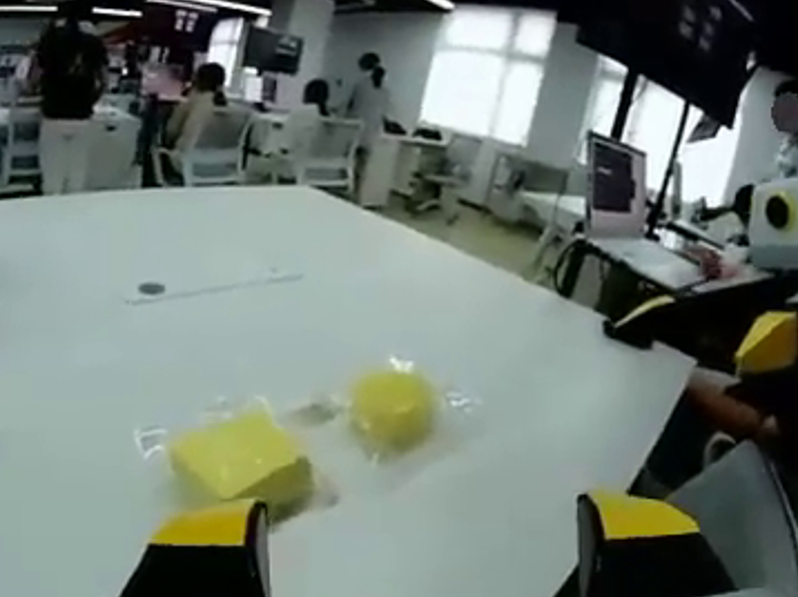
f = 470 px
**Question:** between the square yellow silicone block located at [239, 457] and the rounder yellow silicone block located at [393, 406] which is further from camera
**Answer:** The farther one is the rounder yellow silicone block.

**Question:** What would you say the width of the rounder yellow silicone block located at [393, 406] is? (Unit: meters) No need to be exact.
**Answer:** It measures about 0.08 meters.

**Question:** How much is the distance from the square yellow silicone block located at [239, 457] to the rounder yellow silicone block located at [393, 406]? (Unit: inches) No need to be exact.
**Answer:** Best guess: 6 inches.

